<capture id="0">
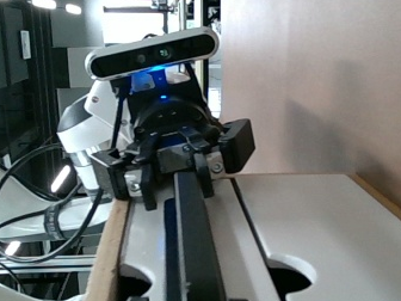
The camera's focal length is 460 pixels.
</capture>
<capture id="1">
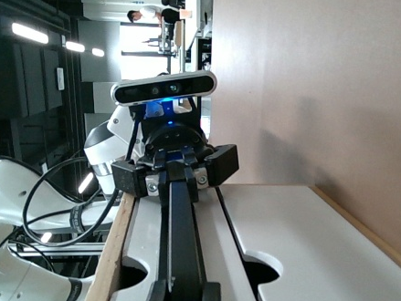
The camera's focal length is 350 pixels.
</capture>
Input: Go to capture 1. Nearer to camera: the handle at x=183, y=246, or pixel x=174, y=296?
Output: It looks like pixel x=174, y=296 is nearer.
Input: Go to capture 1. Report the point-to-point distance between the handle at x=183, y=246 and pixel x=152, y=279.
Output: Estimated: 4.3 centimeters.
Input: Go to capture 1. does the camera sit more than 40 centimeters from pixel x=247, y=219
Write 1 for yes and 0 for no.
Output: 0
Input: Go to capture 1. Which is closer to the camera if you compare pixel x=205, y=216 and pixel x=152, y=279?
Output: Pixel x=152, y=279 is nearer.
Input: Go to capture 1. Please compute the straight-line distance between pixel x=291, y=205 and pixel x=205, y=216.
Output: 8.3 centimeters or so.
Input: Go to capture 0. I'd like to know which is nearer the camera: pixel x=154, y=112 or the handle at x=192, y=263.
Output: Should be the handle at x=192, y=263.
